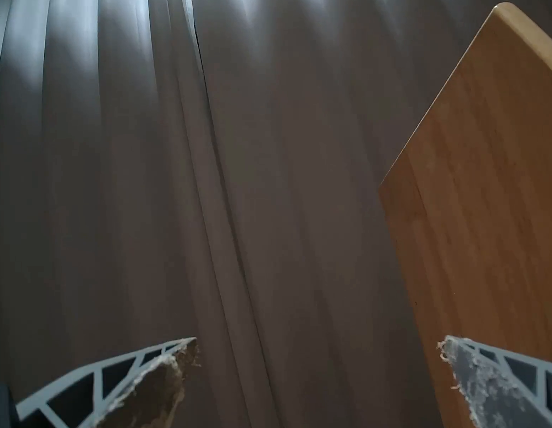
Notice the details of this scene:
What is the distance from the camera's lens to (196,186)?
1.029m

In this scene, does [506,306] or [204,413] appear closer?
[506,306]

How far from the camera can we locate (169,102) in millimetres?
1098

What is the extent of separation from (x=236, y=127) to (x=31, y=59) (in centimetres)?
87.9

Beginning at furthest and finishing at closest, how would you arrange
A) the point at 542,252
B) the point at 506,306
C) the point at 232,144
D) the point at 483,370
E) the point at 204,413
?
the point at 232,144 → the point at 204,413 → the point at 506,306 → the point at 542,252 → the point at 483,370

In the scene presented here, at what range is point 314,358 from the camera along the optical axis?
2.861ft

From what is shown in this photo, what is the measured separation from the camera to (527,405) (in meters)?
0.059

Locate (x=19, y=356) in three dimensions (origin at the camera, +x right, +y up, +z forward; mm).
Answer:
(-774, -407, 951)

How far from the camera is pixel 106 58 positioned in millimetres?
1188

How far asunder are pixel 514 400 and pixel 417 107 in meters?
1.113

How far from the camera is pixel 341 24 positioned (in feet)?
3.813

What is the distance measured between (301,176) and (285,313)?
0.396 metres

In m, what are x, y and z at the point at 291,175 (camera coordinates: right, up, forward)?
(0.042, 0.115, 1.031)

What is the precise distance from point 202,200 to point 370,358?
2.089 ft

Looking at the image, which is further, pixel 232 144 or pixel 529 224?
pixel 232 144

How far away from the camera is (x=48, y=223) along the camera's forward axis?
105.5 centimetres

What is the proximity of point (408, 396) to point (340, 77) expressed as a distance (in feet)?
3.184

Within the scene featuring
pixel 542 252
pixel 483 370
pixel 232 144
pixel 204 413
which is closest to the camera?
pixel 483 370

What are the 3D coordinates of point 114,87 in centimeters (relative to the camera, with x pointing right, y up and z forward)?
(-52.8, 41.3, 114.9)

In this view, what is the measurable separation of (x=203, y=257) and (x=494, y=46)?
0.895 metres

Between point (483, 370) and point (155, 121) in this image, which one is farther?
point (155, 121)

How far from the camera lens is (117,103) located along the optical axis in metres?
1.130

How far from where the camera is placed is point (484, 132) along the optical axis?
0.567 ft
